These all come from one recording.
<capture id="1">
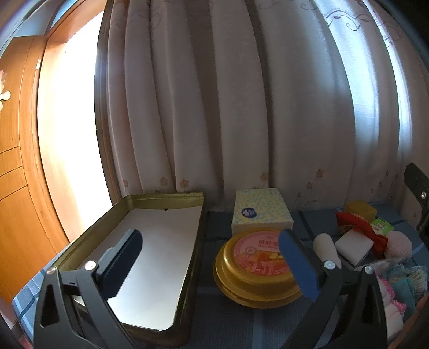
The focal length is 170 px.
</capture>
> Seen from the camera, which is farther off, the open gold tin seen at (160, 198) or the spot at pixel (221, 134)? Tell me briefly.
Looks like the open gold tin seen at (160, 198).
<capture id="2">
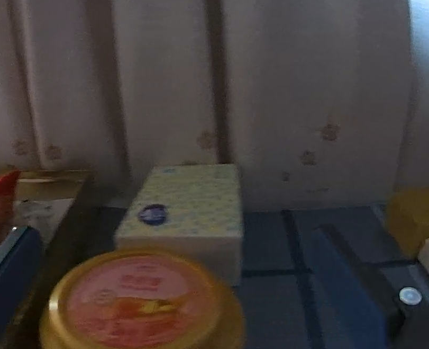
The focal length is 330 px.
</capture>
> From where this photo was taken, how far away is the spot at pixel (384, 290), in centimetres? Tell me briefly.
7.2 centimeters from the camera.
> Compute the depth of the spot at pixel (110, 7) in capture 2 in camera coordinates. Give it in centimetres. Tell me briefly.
It's roughly 26.1 centimeters from the lens.
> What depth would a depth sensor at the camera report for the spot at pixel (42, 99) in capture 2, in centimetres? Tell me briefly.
About 28.2 centimeters from the camera.
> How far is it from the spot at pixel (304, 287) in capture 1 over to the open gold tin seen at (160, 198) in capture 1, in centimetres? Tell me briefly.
I get 33.7 centimeters.
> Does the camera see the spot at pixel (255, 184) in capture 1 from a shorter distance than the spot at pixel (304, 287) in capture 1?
No
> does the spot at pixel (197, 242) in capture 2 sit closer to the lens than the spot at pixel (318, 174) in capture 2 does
Yes
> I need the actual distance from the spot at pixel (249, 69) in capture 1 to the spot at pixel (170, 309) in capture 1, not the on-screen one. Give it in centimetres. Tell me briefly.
Looks like 37.2 centimeters.
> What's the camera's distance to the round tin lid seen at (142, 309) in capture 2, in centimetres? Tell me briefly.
I'd say 15.6 centimeters.
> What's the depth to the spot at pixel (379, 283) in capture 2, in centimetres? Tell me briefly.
7.6 centimeters, roughly.
